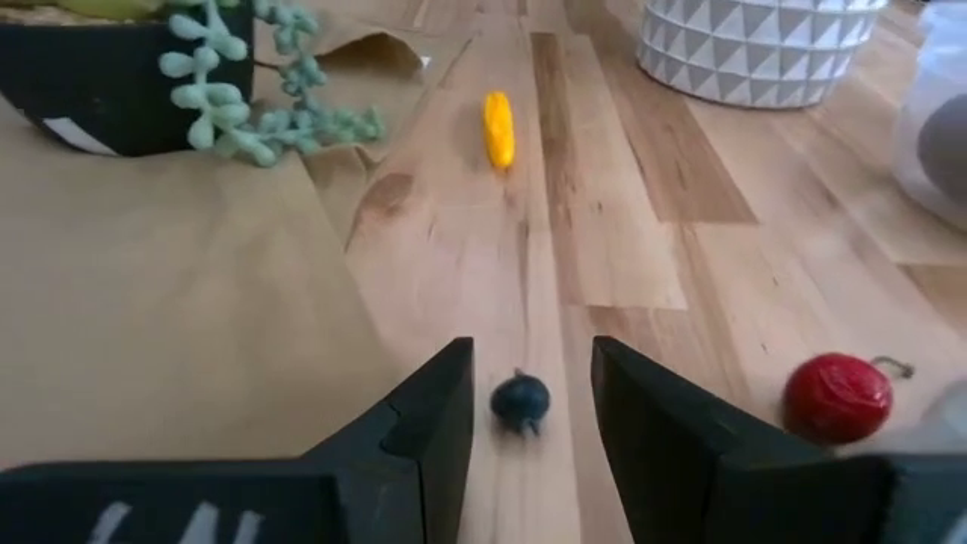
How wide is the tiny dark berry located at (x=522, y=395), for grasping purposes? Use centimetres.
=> 1.4 cm
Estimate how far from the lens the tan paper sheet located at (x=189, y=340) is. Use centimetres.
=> 13.7 cm
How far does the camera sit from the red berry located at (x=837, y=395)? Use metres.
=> 0.118 m
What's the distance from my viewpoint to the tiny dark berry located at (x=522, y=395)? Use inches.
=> 4.8 in
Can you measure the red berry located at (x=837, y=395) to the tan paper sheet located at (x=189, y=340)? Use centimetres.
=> 17.1 cm
